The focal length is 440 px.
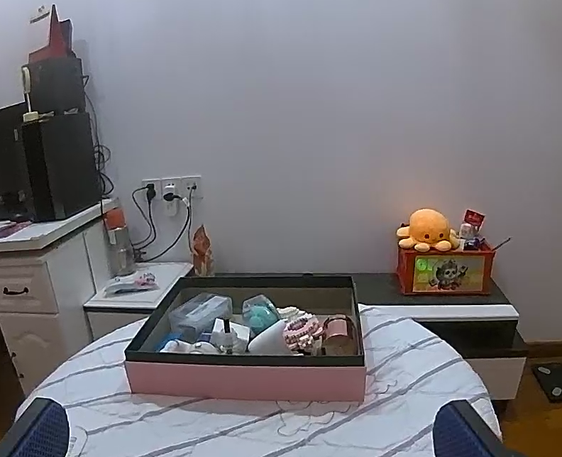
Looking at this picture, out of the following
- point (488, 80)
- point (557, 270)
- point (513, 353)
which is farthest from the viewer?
point (557, 270)

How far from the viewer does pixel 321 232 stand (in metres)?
1.65

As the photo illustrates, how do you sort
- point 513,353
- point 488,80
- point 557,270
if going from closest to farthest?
1. point 513,353
2. point 488,80
3. point 557,270

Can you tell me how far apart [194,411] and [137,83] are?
1.44 meters

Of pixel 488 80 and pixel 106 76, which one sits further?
pixel 106 76

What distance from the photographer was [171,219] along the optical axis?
1.69 meters

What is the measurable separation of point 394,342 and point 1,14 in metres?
2.07

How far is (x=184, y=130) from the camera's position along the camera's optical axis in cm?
160.7

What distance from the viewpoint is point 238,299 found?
688 millimetres

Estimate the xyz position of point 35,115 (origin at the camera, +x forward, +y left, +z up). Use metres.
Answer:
(1.318, 0.839, 0.418)

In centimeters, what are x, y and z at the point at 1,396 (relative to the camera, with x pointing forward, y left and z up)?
(151.5, 121.3, -70.2)

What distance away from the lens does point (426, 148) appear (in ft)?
5.01

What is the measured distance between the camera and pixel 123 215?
1.71 meters

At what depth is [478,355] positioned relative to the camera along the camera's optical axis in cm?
127.6

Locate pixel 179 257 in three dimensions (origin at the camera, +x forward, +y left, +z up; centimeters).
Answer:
(172.8, 40.9, -11.3)

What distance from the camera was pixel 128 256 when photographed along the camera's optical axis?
1.65m

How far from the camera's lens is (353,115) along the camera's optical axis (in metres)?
1.53

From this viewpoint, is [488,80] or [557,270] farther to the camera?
[557,270]

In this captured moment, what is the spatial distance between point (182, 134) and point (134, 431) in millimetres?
1345

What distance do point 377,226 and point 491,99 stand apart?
662 mm

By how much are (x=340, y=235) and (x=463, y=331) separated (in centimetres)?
58.7

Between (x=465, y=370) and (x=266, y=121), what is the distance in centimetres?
124.3

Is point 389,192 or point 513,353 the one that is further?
point 389,192
